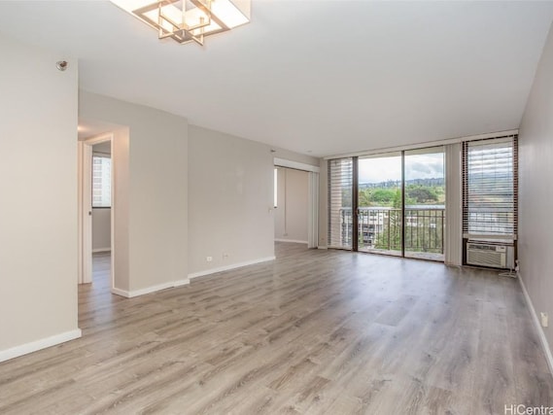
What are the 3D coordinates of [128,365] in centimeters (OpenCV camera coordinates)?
(-105, 112, 214)

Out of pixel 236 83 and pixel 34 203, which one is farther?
pixel 236 83

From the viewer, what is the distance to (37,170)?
95.5 inches

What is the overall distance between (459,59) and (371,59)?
75 centimetres

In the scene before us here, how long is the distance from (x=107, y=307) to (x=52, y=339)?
90 cm

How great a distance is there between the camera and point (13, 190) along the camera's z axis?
230cm

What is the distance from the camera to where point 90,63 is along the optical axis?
2.72 m

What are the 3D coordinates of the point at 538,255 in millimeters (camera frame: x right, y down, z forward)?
(2439, 443, 2861)

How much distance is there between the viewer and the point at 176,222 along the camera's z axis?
14.0ft

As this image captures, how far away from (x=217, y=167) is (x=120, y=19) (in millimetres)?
3126

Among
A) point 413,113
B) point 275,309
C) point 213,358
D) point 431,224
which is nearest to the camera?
point 213,358

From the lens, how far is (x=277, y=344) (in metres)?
2.49

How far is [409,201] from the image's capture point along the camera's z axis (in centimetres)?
653

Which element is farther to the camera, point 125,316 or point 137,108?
point 137,108

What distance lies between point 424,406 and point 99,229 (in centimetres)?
732

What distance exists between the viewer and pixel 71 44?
2.41 meters

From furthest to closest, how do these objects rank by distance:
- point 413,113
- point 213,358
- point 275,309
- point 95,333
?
point 413,113 → point 275,309 → point 95,333 → point 213,358

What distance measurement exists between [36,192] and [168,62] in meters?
1.54

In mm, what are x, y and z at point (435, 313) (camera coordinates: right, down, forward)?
(1666, 1109, 3205)

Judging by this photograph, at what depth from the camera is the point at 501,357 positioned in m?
2.28

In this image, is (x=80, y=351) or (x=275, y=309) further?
(x=275, y=309)

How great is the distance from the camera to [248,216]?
580cm

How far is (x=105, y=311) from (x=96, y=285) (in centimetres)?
128
